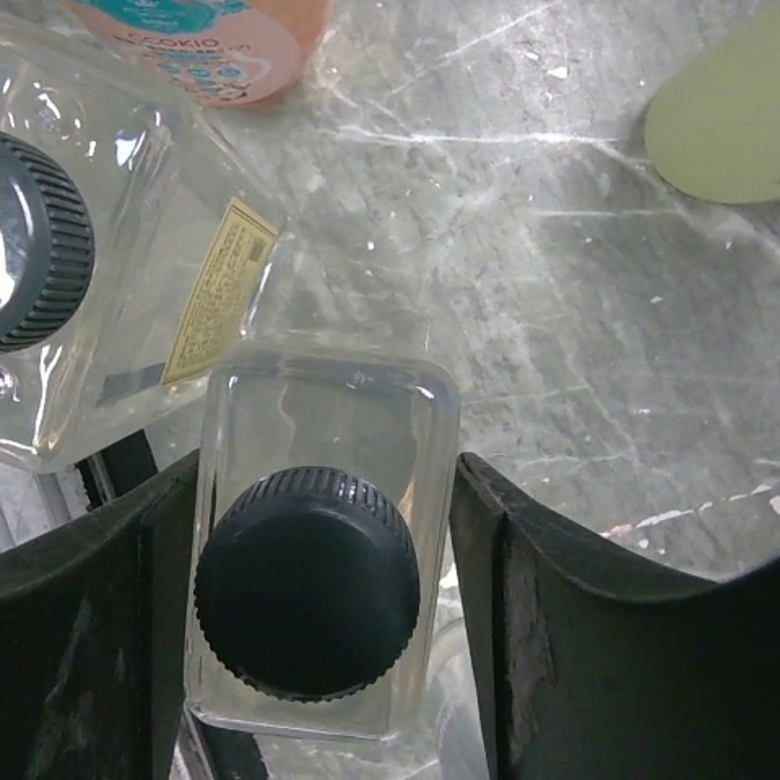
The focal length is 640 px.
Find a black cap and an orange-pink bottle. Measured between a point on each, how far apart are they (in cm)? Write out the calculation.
Black cap: at (306, 572), depth ≈ 9.4 cm
Orange-pink bottle: at (234, 52), depth ≈ 19.9 cm
Difference across the image ≈ 13.5 cm
Depth difference = 19.9 - 9.4 = 10.5 cm
Straight-line distance = sqrt(difference across the image^2 + depth difference^2) = sqrt(13.5^2 + 10.5^2) = 17.1 cm
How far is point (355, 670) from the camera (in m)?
0.095
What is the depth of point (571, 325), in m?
0.268
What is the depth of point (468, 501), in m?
0.121
